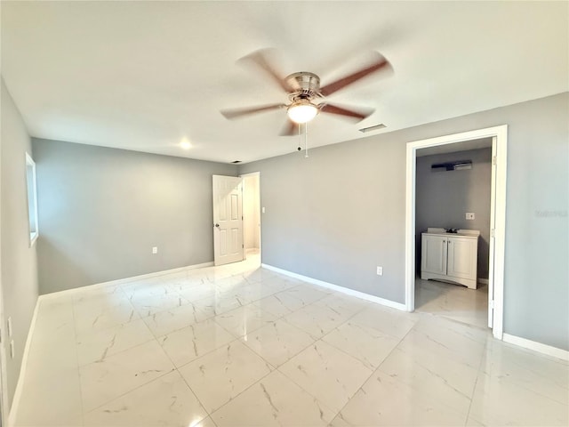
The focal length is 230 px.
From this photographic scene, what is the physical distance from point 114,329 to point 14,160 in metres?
1.85

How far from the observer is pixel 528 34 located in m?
1.31

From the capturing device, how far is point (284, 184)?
4438 millimetres

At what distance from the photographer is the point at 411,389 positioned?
1.71 meters

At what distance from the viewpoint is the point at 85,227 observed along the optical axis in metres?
3.63

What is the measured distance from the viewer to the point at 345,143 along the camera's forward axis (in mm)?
3469

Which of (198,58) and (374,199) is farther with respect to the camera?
(374,199)

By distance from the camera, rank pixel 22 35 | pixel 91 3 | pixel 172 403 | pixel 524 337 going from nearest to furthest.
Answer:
1. pixel 91 3
2. pixel 22 35
3. pixel 172 403
4. pixel 524 337

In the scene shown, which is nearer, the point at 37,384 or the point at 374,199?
the point at 37,384

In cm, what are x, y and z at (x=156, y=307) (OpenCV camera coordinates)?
(-167, 123, 307)

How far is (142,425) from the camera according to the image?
1.43 meters

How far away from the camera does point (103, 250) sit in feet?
12.5

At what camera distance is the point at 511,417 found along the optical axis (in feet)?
4.86

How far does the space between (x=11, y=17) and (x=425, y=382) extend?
11.0 feet

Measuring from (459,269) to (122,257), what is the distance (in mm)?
5581

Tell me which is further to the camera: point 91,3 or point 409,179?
point 409,179

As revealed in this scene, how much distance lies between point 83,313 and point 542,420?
4330 millimetres

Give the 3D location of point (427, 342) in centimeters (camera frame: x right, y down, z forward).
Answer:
(140, 126, 230)

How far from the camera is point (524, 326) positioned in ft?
7.25

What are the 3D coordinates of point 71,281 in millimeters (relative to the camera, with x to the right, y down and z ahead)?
(-3200, 1022, 3529)

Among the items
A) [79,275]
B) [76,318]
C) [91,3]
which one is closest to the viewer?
[91,3]

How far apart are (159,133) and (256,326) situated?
2.68 meters

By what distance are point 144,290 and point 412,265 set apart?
390 centimetres
